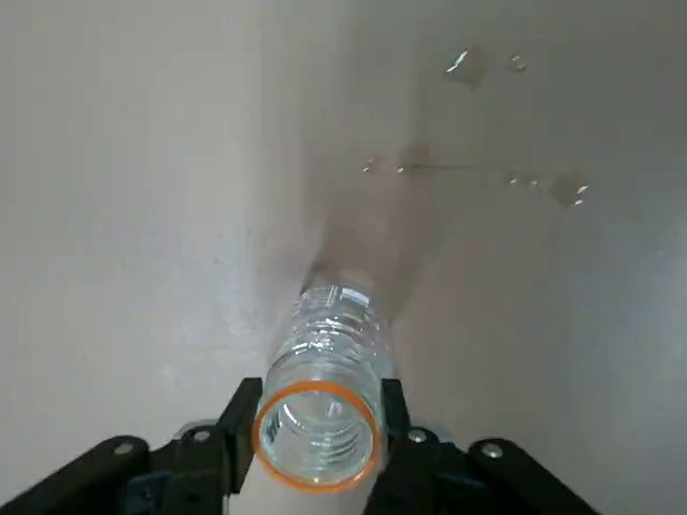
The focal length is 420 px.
Query: Which of the spot at x=141, y=167 and the spot at x=320, y=474 is the camera farther from?
Result: the spot at x=141, y=167
Query: Work out how far the spot at x=640, y=395 is from the camera's viewpoint.
Result: 23.6 centimeters
Query: Estimate the true distance between the spot at x=461, y=428 and the spot at x=640, y=395.
Result: 10.3 centimeters
Query: How far does the spot at x=549, y=317 sit from the spot at x=472, y=262?
Result: 5.4 centimeters
Query: how far between the spot at x=141, y=167 and the spot at x=330, y=298
Result: 12.2 centimeters
